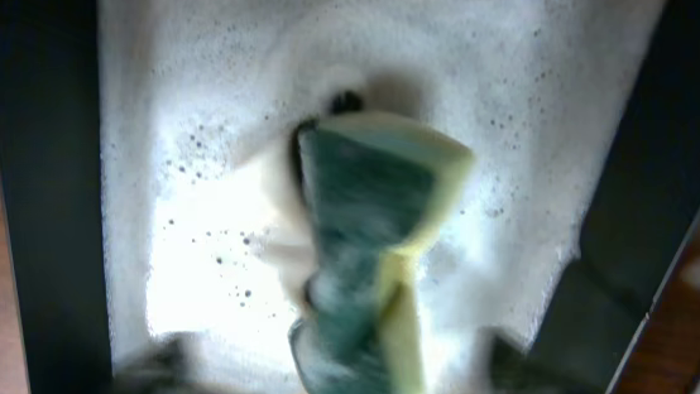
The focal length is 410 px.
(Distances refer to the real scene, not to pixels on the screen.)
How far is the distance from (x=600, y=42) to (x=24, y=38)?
17.2 cm

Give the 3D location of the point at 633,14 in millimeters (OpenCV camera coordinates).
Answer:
(80, -51, 118)

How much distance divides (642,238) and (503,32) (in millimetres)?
70

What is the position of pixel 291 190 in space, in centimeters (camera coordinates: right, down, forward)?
(-2.2, -0.2, 15.1)

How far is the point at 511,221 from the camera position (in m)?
0.14

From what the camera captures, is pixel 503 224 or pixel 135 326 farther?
pixel 135 326

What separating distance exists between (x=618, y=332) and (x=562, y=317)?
0.084 feet

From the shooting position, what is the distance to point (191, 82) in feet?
0.48

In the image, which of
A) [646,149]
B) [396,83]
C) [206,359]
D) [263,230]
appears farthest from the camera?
[206,359]

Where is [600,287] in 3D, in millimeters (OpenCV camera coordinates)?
(73, 26, 120)

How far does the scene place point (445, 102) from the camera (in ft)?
0.44

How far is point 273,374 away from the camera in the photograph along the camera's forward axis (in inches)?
6.99

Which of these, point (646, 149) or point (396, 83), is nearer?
point (646, 149)

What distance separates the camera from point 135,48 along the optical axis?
0.477ft

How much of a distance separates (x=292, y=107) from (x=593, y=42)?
0.310 ft

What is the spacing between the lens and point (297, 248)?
157mm

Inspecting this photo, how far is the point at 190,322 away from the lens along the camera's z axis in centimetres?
17.6

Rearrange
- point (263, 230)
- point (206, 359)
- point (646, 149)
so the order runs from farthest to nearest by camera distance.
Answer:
point (206, 359), point (263, 230), point (646, 149)

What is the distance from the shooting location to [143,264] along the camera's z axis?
0.17m

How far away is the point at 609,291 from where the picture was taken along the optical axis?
0.381 feet

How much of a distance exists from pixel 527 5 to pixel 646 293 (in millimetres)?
86

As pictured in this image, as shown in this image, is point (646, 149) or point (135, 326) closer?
point (646, 149)

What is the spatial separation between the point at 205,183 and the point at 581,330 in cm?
13.8
